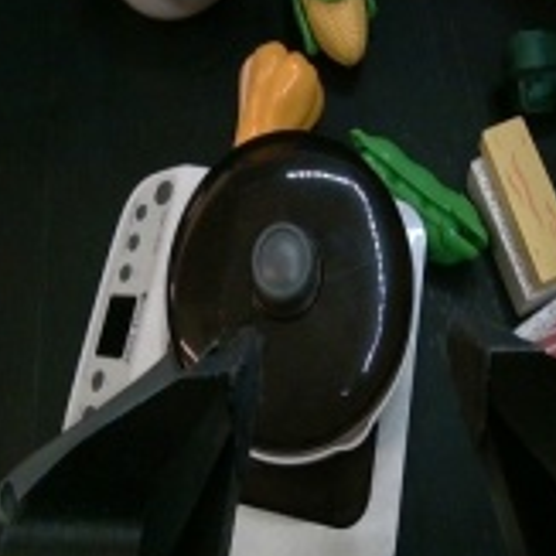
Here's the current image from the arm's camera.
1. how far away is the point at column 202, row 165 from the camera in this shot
Approximately 0.351 metres.
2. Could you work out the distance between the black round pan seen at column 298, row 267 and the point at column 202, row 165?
~0.153 metres
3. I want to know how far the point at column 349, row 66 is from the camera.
It's about 0.355 metres away.
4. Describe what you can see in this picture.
A dark, shiny round lid with a grey knob sits on a white device with buttons and a small display, with toy vegetables around it on a dark surface and black gripper fingers in front.
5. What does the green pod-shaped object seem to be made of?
It seems to be made of plastic.
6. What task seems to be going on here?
The gripper seems to be reaching to handle the round dark lid or the pot under it.
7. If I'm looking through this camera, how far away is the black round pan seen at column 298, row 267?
Maybe 0.218 metres.
